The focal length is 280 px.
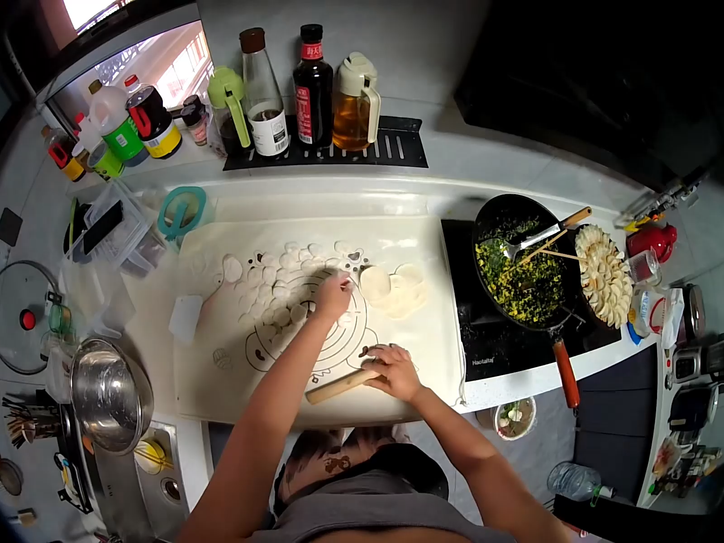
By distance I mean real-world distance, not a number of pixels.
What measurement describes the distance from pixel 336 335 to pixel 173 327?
0.41 m

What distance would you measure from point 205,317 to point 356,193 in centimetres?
49.7

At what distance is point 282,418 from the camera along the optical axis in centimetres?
33.9

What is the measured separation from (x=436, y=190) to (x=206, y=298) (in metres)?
0.67

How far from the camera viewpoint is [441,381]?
606 mm

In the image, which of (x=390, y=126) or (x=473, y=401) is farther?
(x=473, y=401)

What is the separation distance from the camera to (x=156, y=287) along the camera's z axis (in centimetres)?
59.4

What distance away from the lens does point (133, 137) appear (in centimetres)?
46.5

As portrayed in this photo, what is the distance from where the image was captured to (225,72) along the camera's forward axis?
0.33m

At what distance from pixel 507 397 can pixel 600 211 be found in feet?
2.84

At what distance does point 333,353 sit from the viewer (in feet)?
2.00

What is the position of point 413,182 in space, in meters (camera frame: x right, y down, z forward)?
(0.140, -0.238, 0.716)

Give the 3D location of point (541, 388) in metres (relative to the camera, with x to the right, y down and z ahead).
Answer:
(0.510, 0.326, 0.615)

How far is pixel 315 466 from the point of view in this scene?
0.44 m

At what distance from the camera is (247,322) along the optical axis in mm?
603

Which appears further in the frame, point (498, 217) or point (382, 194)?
point (382, 194)

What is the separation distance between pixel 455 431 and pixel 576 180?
95.1cm

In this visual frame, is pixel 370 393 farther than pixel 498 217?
No

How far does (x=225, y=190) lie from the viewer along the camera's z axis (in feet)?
2.24

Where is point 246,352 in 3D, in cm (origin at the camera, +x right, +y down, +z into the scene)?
(-26.5, 18.6, 58.2)

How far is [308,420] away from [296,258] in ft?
1.25
